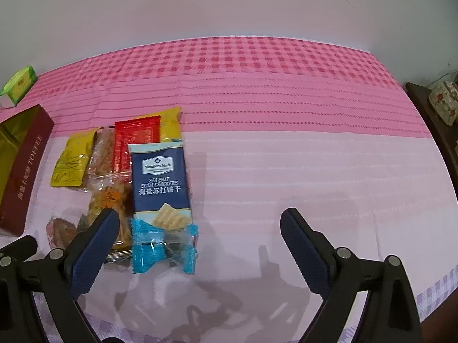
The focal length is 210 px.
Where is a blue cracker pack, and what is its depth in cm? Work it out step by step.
Pixel: (158, 165)
Opposite edges: (132, 184), (186, 180)
Span in pixels = sqrt((186 - 132)^2 + (184 - 180)^2) = 54 px
Actual span ≈ 5.1 cm
Depth = focal length * actual span / span in pixels = 210 * 5.1 / 54 = 19.8 cm
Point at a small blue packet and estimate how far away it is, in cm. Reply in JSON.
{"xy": [153, 244], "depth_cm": 14.3}
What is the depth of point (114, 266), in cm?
17.4
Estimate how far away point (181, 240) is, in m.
0.154
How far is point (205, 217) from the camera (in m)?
0.197
